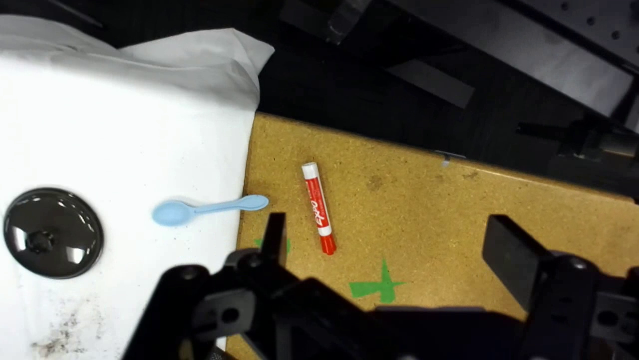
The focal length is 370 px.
**Calculate the distance from the black lid at 53,232 to the spot at pixel 547,240. (in centimetres)**
61.5

**Which one is closer to the lens, the light blue spoon at 209,208 or the spot at pixel 481,115, in this image?**
light blue spoon at 209,208

**Of the spot at pixel 547,240 and the spot at pixel 504,18, which sits deeper in the scene?**
spot at pixel 547,240

**Relative to the camera, is the black lid at 53,232 farther off than the spot at pixel 132,29? Reply YES or NO.**
NO

**Range to the spot at pixel 431,286? (in centimetres)**
48.8

**I need to know if the spot at pixel 156,178 is closer than 70 cm to the camera. Reply YES or NO.**
YES

